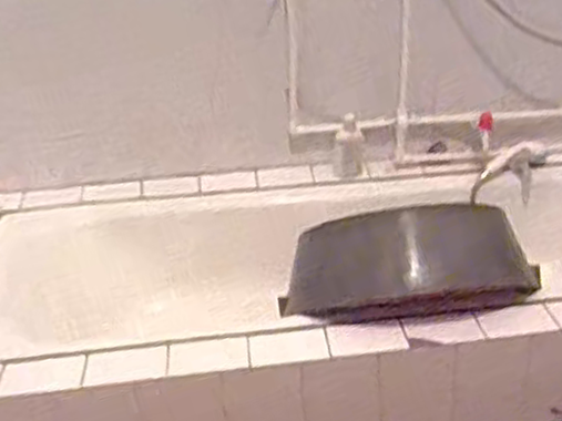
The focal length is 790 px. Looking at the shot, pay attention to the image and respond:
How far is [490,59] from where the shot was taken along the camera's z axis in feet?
7.121

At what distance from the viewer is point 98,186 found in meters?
2.227

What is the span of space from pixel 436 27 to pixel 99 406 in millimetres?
1281

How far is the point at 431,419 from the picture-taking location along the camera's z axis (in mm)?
1589

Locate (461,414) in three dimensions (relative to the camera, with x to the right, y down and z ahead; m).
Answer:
(0.378, 0.426, 1.581)

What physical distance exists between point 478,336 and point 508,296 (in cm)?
12.8

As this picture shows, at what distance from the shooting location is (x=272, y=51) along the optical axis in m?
2.112

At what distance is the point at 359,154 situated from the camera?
7.138 ft

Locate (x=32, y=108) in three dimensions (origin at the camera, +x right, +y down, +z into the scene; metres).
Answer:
(-0.617, -0.244, 2.167)

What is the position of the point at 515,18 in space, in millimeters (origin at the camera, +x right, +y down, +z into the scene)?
(619, -491, 2104)

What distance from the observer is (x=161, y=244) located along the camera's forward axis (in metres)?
2.092

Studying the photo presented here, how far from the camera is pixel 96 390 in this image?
1.548 meters

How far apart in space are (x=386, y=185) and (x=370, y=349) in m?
0.796

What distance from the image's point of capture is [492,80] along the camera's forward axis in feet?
7.204

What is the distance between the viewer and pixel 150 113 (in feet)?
7.214
